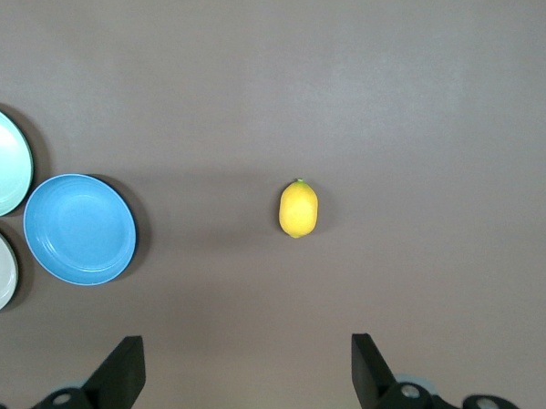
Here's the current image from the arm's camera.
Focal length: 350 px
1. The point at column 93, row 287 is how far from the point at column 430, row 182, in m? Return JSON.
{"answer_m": 0.617}
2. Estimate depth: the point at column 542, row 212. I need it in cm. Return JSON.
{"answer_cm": 56.1}
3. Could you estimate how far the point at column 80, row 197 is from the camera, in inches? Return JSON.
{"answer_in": 23.5}
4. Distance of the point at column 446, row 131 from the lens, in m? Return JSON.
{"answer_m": 0.547}
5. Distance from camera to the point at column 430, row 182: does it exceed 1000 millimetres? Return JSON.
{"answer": false}
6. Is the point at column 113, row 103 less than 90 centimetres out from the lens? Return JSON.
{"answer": true}
